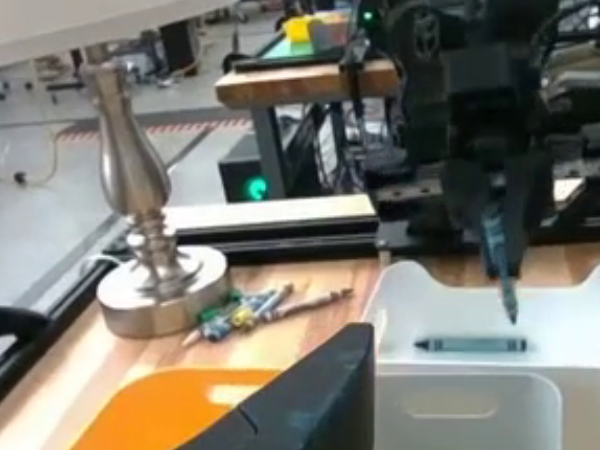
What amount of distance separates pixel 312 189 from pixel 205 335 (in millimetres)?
1744

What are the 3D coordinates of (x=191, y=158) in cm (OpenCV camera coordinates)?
(-58.3, -37.1, 399.9)

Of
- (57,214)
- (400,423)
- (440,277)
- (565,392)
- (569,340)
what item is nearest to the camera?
(565,392)

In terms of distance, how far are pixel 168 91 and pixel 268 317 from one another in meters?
5.242

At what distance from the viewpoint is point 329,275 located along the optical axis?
0.723 m

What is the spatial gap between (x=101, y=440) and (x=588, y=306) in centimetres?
35.6

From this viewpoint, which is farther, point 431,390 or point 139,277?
point 139,277

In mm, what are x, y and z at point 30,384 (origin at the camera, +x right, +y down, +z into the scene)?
(-230, 140, 644)

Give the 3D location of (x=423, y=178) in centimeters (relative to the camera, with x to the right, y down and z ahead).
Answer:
(8.7, -3.2, 47.2)

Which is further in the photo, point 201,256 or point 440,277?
point 201,256

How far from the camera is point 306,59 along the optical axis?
6.126 feet

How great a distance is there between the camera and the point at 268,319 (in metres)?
0.664

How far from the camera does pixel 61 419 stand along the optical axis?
584 millimetres

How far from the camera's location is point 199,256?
74.1 cm

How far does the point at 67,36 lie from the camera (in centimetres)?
51.5

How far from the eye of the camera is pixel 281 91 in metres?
1.755

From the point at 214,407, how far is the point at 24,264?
2.919m

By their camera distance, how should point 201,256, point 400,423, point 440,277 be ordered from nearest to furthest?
point 400,423 → point 440,277 → point 201,256

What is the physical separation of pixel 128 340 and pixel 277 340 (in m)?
0.148

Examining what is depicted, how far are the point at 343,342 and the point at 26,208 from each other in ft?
13.181

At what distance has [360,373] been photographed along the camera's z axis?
87 mm

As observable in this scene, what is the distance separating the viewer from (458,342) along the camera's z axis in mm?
546

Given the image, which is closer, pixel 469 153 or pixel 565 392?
pixel 565 392
